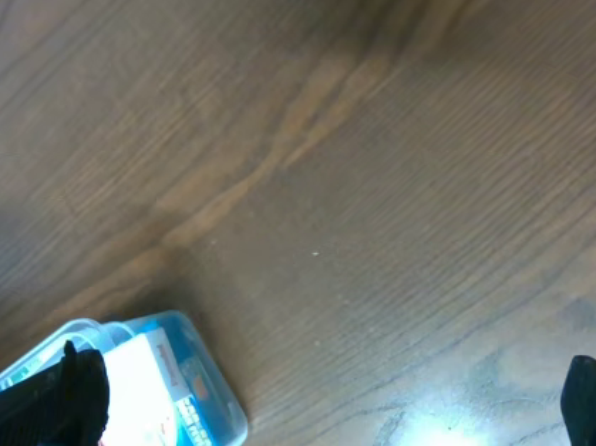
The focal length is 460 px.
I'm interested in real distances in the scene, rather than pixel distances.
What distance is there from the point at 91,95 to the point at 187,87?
89 mm

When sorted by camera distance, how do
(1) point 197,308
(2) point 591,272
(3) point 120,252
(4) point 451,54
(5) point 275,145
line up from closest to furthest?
(2) point 591,272, (4) point 451,54, (5) point 275,145, (1) point 197,308, (3) point 120,252

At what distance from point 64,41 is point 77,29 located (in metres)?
0.016

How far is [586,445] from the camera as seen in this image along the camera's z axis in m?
0.083

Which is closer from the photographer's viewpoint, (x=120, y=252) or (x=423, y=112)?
(x=423, y=112)

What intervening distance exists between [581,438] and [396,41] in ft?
0.880

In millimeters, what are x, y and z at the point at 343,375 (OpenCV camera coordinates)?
(32, 105, 316)

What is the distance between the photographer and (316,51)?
319mm

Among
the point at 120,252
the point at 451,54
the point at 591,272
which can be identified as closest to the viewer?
the point at 591,272

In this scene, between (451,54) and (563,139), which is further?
(451,54)

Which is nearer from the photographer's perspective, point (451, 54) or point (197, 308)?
point (451, 54)

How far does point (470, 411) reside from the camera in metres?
0.287

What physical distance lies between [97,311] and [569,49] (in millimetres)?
391

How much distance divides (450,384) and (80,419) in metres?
0.254

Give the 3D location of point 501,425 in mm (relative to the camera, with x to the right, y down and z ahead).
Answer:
(128, 128, 280)

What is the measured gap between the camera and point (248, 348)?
1.121 ft

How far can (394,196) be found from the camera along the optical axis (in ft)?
0.989

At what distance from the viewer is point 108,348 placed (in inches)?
12.24

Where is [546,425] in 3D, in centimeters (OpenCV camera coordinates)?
(15.3, 12.5, 27.1)

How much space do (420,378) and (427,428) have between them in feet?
0.109

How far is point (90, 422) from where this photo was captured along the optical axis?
93 millimetres

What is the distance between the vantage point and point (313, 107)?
0.320m

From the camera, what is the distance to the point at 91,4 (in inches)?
15.21
